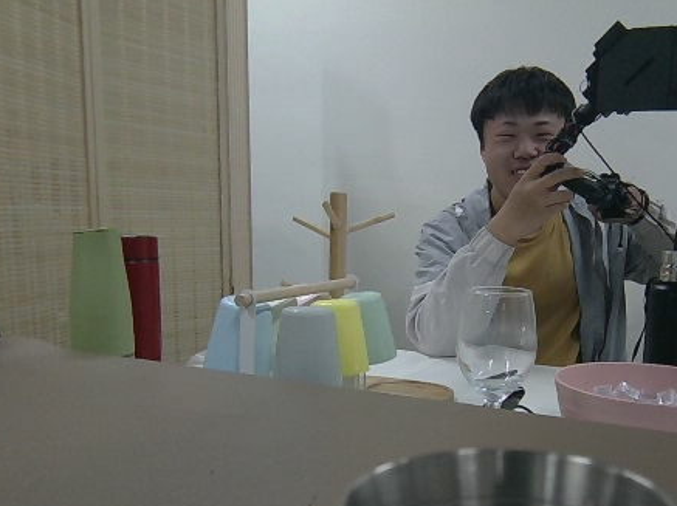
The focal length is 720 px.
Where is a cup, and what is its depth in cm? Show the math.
Pixel: (309, 355)
Edge pixels: (276, 346), (338, 346)
Size in pixels = 338 - 276 = 62 px
Real size ≈ 6.4 cm
Depth = focal length * real size / size in pixels = 720 * 6.4 / 62 = 74.3 cm
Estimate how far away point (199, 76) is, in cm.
184.9
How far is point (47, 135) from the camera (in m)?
1.467
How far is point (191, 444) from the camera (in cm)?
49.5
